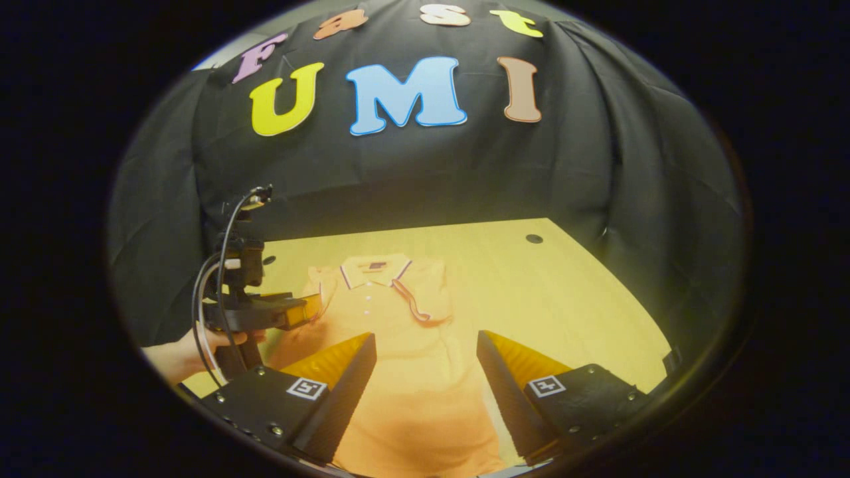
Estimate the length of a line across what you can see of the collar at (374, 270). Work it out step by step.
Actual size ≈ 15.2 cm
Edges: (342, 273), (406, 269)
Size in pixels = √((406 - 342)² + (273 - 269)²) = 64 px
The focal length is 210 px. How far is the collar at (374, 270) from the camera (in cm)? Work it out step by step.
Depth = focal length · actual size / size in pixels = 210 · 15.2 / 64 = 49.9 cm
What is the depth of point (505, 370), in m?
0.09
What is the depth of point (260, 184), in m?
0.56
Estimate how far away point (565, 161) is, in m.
0.58
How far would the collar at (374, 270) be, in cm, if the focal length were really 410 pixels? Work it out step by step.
Depth = focal length · actual size / size in pixels = 410 · 15.2 / 64 = 97.4 cm
